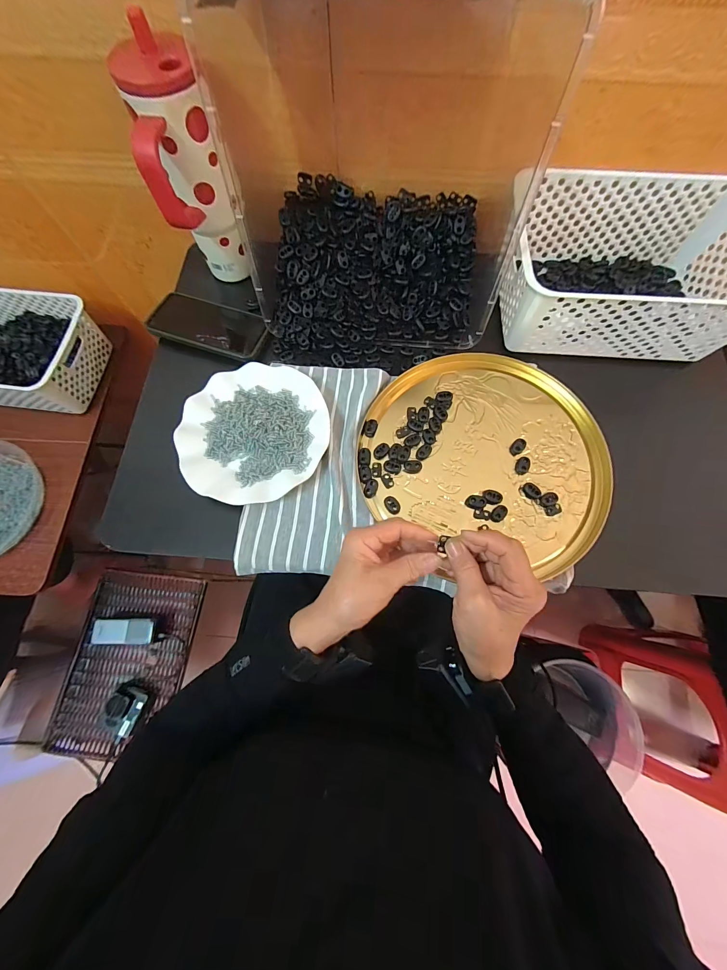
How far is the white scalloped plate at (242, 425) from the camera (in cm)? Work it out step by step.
Endpoints: (173, 434), (330, 434)
Real size ≈ 19.4 cm
Size in the image = 330 - 173 = 157 px
Focal length ≈ 340 px
Depth = focal length × real size / size in the image = 340 × 19.4 / 157 = 42.0 cm
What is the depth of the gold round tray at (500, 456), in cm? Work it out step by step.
Endpoints: (366, 412), (610, 509)
Real size ≈ 32.3 cm
Size in the image = √((610 - 366)² + (509 - 412)²) = 263 px
Depth = focal length × real size / size in the image = 340 × 32.3 / 263 = 41.8 cm
